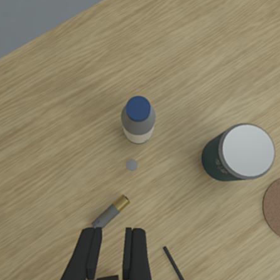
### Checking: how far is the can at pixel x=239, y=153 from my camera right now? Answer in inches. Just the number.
13.8

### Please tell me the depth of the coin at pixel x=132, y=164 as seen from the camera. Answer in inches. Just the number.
17.9

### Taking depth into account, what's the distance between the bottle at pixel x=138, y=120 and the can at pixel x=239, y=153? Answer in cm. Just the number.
13.6

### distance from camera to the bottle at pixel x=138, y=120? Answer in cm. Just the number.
33.3

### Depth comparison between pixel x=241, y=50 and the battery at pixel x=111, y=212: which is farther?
pixel x=241, y=50

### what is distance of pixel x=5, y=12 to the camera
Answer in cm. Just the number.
127.8

